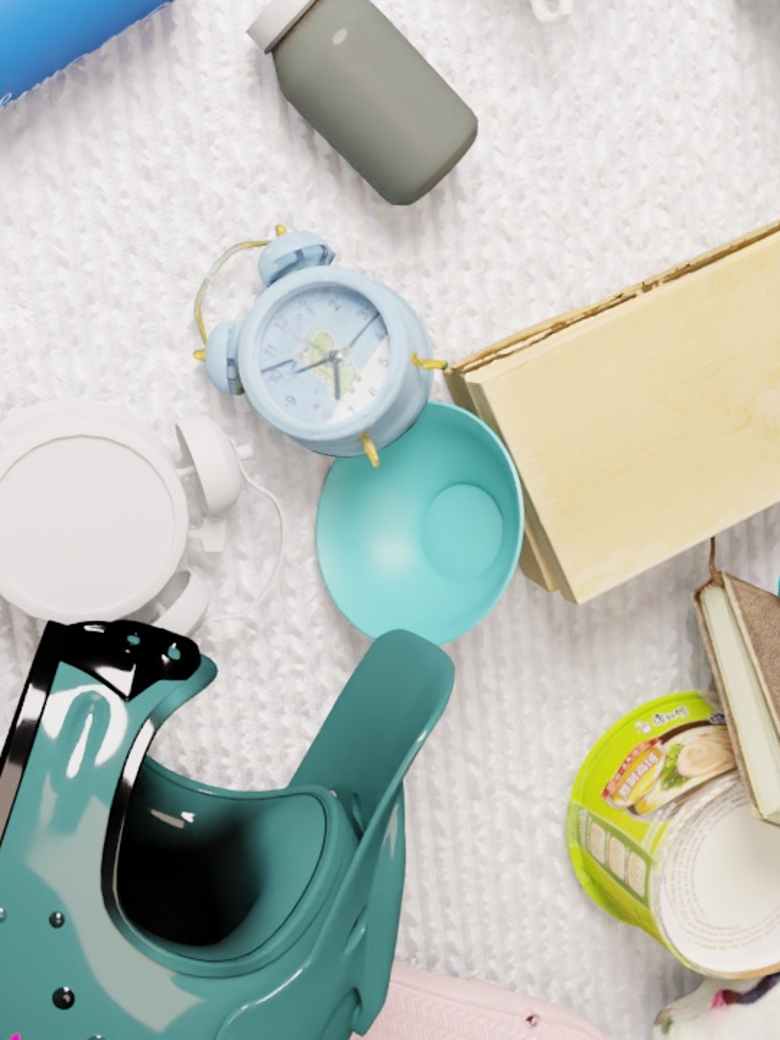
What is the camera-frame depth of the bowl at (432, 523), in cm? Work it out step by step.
Edges: (436, 401), (436, 645)
Real size across the line of sight ~ 12.2 cm
Size in pixels = 645 - 401 = 244 px
Focal length ~ 1330 px
Depth = focal length * real size / size in pixels = 1330 * 12.2 / 244 = 66.5 cm
